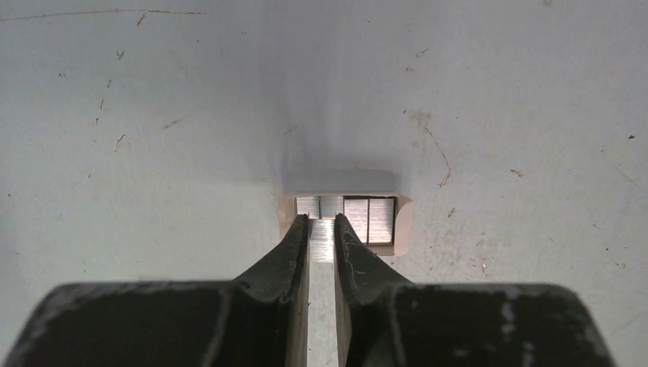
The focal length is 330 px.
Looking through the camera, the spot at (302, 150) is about 165 millimeters away.
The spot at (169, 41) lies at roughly 151 millimeters from the camera.
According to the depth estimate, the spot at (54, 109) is 163 millimeters from the camera.
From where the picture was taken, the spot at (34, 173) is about 175 millimeters away.
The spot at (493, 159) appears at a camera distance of 162 millimeters.
